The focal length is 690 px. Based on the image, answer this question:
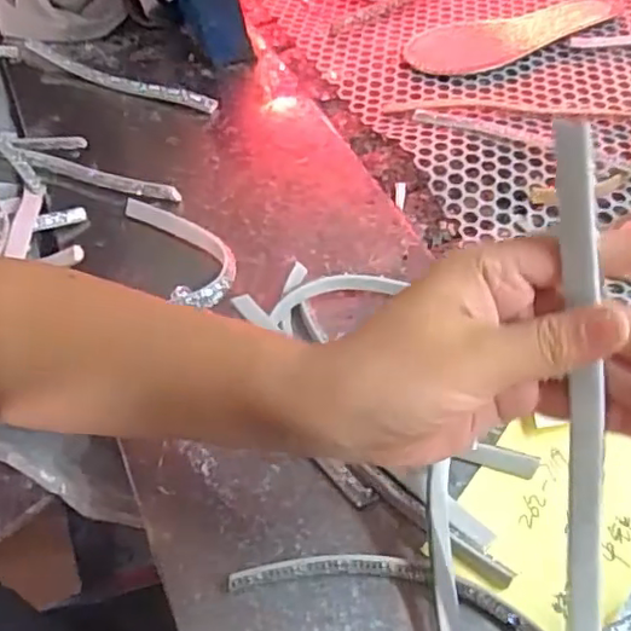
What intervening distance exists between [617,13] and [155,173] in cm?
47.3

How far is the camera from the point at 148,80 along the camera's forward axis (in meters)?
0.665

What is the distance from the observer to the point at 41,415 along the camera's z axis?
339 millimetres

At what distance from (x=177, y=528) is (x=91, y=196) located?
318 mm

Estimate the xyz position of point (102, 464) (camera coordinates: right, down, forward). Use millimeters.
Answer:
(-143, 102, 479)

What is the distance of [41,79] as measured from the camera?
0.710m

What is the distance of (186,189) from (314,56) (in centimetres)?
25.0

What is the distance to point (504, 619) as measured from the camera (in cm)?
31.3

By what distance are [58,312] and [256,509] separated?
142mm

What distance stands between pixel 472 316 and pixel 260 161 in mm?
374

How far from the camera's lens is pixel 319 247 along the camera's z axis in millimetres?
501

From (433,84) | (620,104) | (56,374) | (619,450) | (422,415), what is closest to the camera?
(422,415)

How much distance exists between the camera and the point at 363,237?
50.4 cm

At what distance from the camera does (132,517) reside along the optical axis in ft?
1.570

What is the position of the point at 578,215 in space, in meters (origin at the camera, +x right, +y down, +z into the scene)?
(0.089, -0.034, 0.230)

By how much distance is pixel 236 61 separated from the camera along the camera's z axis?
667 mm

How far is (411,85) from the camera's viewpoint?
0.666 metres

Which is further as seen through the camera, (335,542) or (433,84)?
(433,84)

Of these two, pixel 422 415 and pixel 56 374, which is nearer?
pixel 422 415

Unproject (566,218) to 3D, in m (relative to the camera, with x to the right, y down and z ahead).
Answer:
(0.086, -0.033, 0.233)

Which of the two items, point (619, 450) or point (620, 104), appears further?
point (620, 104)

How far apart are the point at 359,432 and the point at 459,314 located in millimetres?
54

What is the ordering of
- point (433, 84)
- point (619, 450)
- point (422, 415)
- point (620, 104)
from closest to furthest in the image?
point (422, 415), point (619, 450), point (620, 104), point (433, 84)
